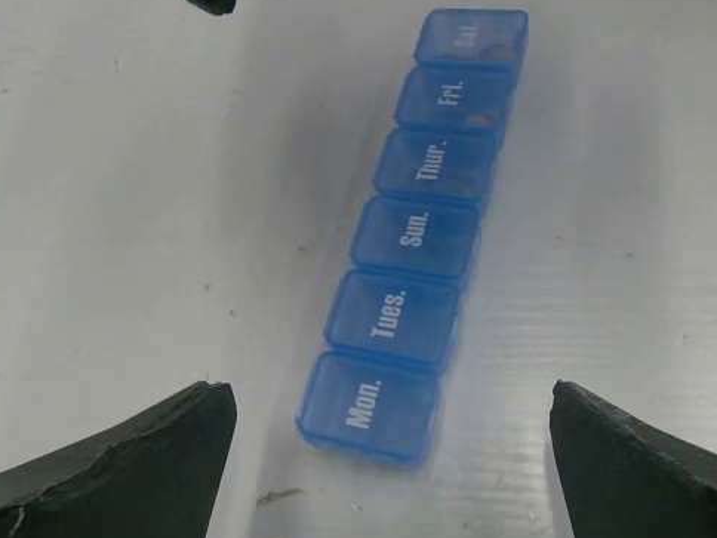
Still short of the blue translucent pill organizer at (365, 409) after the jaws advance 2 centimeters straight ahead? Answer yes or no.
no
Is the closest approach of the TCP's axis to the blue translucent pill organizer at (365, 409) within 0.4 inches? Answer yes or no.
no
